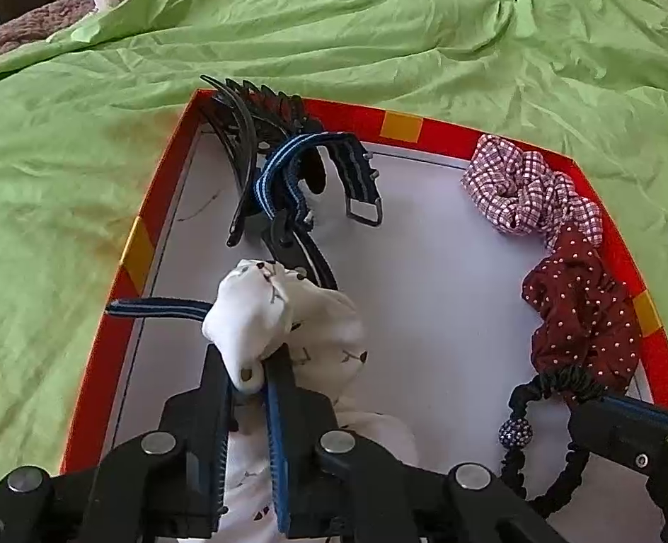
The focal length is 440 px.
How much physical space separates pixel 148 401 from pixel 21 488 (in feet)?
0.27

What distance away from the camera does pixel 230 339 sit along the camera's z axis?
0.10m

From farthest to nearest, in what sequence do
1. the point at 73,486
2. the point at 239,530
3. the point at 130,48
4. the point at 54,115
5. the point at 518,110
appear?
the point at 518,110 → the point at 130,48 → the point at 54,115 → the point at 239,530 → the point at 73,486

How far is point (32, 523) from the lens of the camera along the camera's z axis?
1.90 inches

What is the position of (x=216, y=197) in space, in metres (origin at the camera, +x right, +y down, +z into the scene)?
(-0.057, -0.036, 0.205)

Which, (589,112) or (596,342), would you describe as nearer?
(596,342)

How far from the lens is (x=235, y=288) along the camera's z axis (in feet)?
0.34

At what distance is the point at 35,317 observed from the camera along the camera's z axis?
14.2 cm

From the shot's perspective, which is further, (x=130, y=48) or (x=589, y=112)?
(x=589, y=112)

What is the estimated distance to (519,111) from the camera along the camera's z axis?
36.6cm

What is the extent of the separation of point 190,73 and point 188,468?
287mm

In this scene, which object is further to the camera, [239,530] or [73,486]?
[239,530]

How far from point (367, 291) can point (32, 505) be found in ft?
0.51

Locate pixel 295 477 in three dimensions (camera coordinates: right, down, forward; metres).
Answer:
(-0.006, 0.038, 0.075)

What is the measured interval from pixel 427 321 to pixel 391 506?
0.12 metres

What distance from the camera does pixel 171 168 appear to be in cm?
18.9

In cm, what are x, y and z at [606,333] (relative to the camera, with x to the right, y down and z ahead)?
(13.1, 3.1, 17.5)

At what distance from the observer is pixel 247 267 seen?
0.358ft

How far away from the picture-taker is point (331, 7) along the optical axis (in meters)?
0.39

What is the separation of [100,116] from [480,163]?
23.0 centimetres

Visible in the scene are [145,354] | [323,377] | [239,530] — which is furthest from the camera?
[145,354]

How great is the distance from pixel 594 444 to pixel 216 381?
13.6 cm

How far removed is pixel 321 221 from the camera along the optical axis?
0.691 ft
